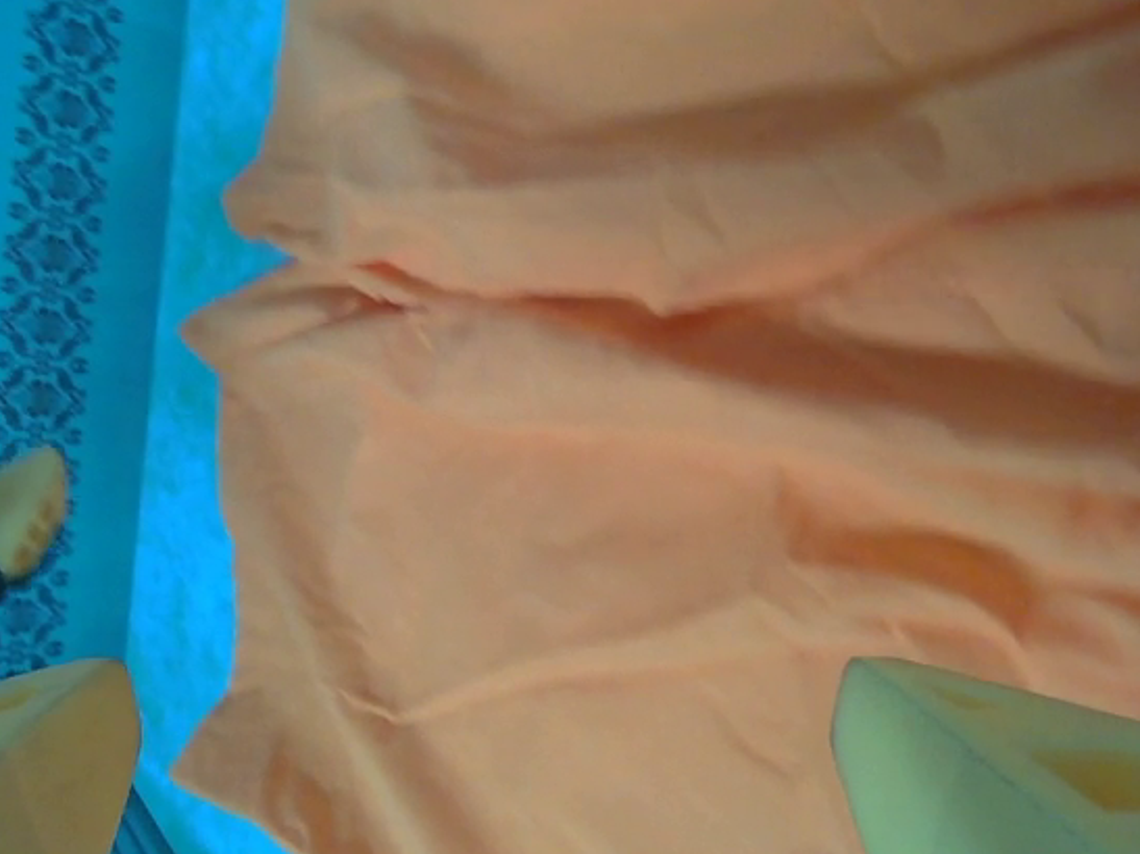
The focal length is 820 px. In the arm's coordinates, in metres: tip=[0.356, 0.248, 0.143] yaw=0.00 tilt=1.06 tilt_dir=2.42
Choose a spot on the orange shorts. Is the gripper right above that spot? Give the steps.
Orange shorts: at (649, 405)
Where the gripper would land: (981, 616)
Gap right in the picture ≈ -0.075 m
Gap up in the picture ≈ 0.053 m
Picture right, in the arm's axes = (cos(yaw), sin(yaw)) = (cos(0.00), sin(0.00)) = (1.000, 0.000)
Picture up, in the arm's axes = (-sin(yaw), cos(yaw)) = (0.000, 1.000)
Move = gap right × picture right + gap up × picture up = -0.075 × (1.000, 0.000) + 0.053 × (0.000, 1.000) = (-0.075, 0.053) m
Target = tip + move = (0.356, 0.248) + (-0.075, 0.053) = (0.281, 0.301) m
Distance to move = √((-0.075)² + 0.053²) = 0.092 m
Lined up (within 0.02 m)? 0.092 ≥ 0.02, so no
